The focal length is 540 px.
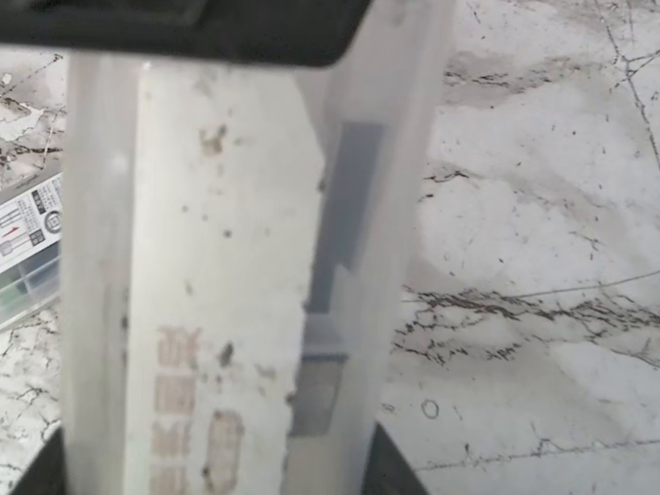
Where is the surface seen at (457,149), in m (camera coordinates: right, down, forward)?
(0.051, -0.040, 0.240)

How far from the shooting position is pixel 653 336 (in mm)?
227

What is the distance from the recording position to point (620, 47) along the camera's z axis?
0.27 m

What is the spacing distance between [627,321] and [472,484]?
0.08 m

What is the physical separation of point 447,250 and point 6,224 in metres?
0.17

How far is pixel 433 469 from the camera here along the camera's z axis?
0.662ft

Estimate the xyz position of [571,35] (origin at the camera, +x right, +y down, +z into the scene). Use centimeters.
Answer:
(10.7, -9.3, 26.6)

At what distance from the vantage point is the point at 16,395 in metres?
0.18

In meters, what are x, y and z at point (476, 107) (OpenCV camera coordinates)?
(0.061, -0.058, 0.248)

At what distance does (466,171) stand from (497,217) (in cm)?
2.1

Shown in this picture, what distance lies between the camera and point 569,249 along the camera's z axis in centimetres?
23.3

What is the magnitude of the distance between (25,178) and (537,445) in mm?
212

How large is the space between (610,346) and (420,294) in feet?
0.21

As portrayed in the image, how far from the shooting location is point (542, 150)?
0.24 metres

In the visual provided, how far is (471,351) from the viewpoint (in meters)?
0.21

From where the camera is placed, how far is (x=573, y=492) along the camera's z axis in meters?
0.21

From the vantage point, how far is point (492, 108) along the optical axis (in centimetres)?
24.8

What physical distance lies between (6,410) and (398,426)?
13.7 cm
